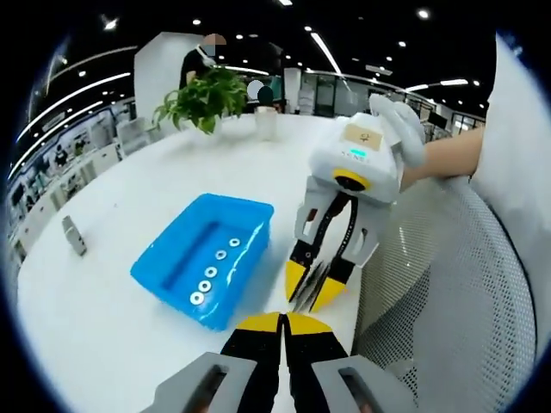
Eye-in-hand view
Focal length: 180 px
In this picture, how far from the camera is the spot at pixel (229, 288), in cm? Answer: 15.1 cm.
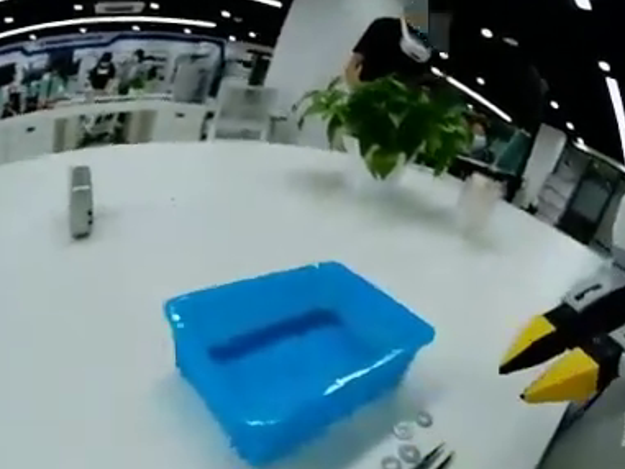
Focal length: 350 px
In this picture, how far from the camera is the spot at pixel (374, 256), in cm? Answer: 48.9 cm.
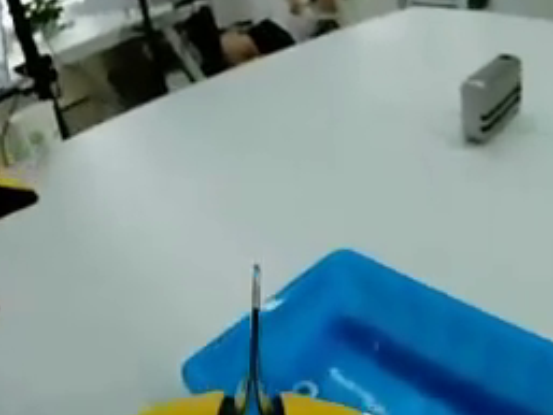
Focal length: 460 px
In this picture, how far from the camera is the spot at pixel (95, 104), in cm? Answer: 298.4 cm.
